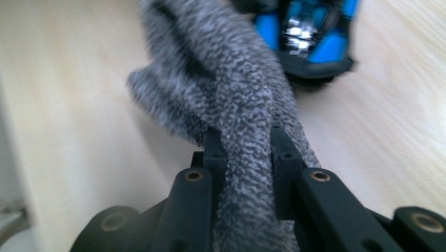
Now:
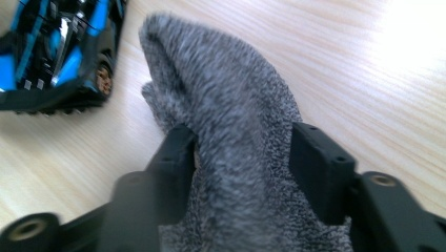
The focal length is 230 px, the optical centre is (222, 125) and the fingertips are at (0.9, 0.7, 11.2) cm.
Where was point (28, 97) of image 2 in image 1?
[294, 63]
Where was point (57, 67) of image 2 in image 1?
[319, 42]
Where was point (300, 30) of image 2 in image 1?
out of view
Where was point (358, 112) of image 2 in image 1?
out of view
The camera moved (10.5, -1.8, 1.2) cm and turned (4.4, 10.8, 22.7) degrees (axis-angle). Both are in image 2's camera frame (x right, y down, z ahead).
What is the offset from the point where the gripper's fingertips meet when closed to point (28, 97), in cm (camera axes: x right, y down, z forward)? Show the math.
In image 1: (294, 63)
Lens distortion: small
Without the rotation = (294, 63) rotated by (-4.4, -10.8, -22.7) degrees = (224, 69)
Disparity in x = 224 − 28 = 196 px
Pixels from centre = 224 − 222 = 2 px
Depth = (focal length × move right − pixels from centre × move ahead) / disparity = (230 × 10.5 − 2 × 1.2) / 196 = (2415 − 2.4) / 196 = 2412.6 / 196 = 12.3 cm
Right of the camera ≈ -10.5 cm
Down from the camera ≈ -1.6 cm
From the fingertips = (right, down, depth) − fingertips = (-10.5, -1.6, 12.3) − (0.9, 0.7, 11.2) = (-11.4, -2.3, 1.1) cm
Would closing now pinch that exact spot? no
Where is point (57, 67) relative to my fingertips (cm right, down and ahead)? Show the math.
In image 1: (319, 42)
Lens distortion: small
Without the rotation = (319, 42) rotated by (-4.4, -10.8, -22.7) degrees = (238, 44)
Disparity in x = 238 − 57 = 181 px
Pixels from centre = 238 − 222 = 16 px
Depth = (focal length × move right − pixels from centre × move ahead) / disparity = (230 × 10.5 − 16 × 1.2) / 181 = (2415 − 19.2) / 181 = 2395.8 / 181 = 13.2 cm
Right of the camera ≈ -9.6 cm
Down from the camera ≈ -3.4 cm
From the fingertips = (right, down, depth) − fingertips = (-9.6, -3.4, 13.2) − (0.9, 0.7, 11.2) = (-10.5, -4.1, 2.0) cm
Would closing now pinch that exact spot? no
